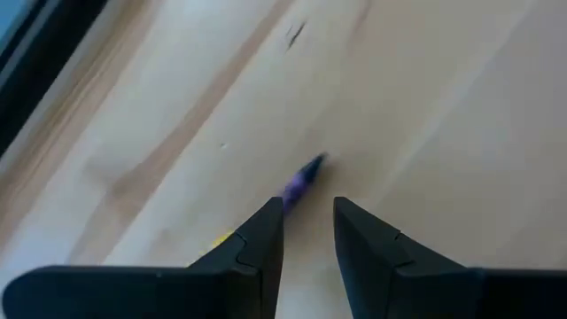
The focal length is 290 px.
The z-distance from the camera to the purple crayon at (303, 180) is 13 cm.
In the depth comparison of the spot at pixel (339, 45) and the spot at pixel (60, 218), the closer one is the spot at pixel (339, 45).
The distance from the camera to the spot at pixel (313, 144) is 13 cm.
